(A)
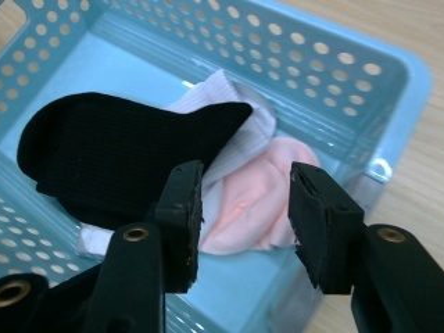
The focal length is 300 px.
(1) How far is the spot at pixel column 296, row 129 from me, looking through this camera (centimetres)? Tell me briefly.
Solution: Maybe 22.8 centimeters.
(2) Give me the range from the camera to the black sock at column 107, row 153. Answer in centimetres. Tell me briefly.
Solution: 21.3 centimeters.
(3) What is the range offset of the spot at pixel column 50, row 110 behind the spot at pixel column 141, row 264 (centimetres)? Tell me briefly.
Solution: About 16.4 centimeters further away.
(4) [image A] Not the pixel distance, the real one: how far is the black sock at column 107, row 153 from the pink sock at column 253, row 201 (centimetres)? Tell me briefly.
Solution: About 10.8 centimeters apart.
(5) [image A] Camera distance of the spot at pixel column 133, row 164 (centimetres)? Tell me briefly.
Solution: That's 20.3 centimeters.
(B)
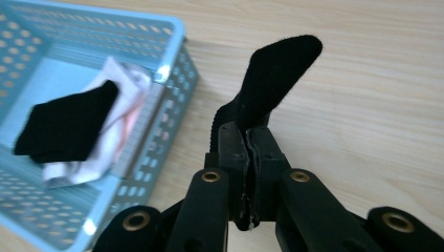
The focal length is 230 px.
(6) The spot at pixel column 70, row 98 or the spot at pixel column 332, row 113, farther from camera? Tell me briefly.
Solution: The spot at pixel column 70, row 98 is further.
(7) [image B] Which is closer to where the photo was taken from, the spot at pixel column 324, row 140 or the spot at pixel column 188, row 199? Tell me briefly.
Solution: The spot at pixel column 188, row 199 is closer.
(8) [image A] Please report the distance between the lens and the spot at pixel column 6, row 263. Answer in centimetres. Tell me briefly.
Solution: About 16.6 centimeters from the camera.
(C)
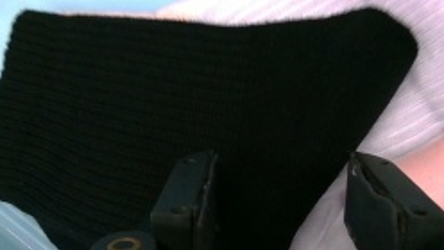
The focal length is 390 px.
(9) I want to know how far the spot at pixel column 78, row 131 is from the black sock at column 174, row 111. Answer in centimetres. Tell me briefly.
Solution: I'd say 4.5 centimeters.
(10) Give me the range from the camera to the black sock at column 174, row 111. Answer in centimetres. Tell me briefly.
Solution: The black sock at column 174, row 111 sits about 10.6 centimeters away.
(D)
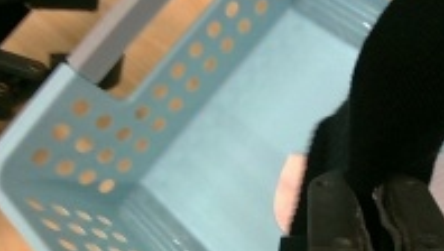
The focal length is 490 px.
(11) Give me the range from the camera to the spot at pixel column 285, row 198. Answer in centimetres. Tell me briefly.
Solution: About 25.0 centimeters.
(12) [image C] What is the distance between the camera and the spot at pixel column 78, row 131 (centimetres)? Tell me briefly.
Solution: It's about 13.4 centimeters away.
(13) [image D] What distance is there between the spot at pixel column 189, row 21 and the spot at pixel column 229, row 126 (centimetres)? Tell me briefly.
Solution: Around 9.3 centimeters, point to point.
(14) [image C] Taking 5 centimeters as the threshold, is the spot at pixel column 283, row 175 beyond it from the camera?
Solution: yes
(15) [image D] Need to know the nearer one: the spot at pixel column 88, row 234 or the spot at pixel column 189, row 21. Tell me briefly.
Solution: The spot at pixel column 88, row 234 is the nearer one.
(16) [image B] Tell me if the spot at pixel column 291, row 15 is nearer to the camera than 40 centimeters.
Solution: yes
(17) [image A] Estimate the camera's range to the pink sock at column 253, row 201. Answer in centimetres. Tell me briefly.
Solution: I'd say 20.5 centimeters.
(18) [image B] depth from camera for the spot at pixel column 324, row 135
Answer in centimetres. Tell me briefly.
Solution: Its depth is about 22.3 centimeters.
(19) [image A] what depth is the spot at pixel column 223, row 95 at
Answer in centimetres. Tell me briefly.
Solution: I'd say 21.4 centimeters.
